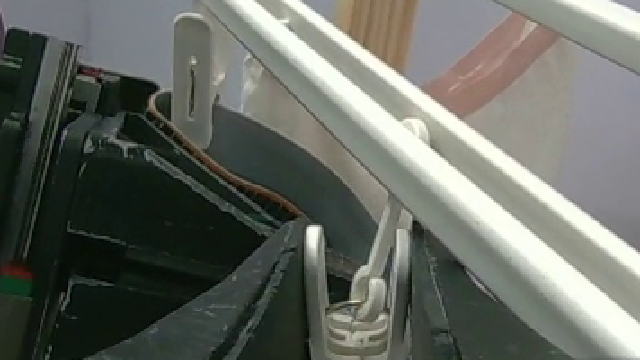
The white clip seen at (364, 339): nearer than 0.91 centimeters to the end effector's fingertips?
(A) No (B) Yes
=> A
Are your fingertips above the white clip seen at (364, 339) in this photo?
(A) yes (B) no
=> A
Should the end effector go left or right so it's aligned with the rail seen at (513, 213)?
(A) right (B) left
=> A
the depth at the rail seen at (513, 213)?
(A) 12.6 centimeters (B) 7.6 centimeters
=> A
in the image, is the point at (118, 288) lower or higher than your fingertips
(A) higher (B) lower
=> B
